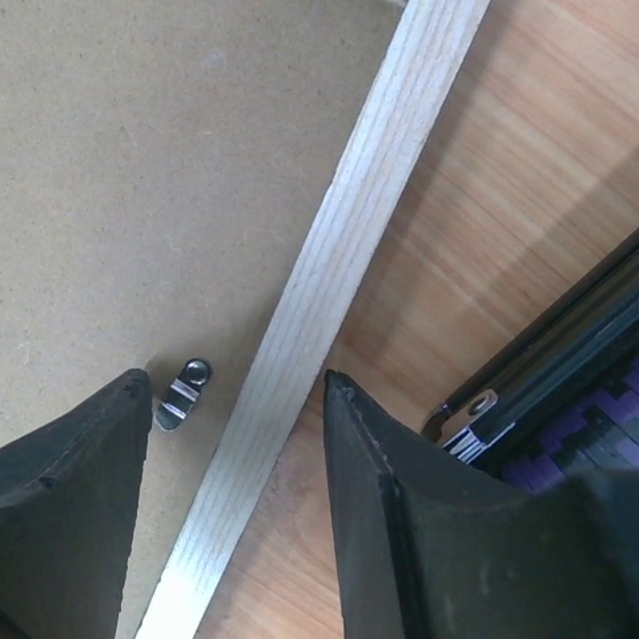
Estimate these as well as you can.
Where does the small metal turn clip sit, left or right, with respect to the gripper?
Left
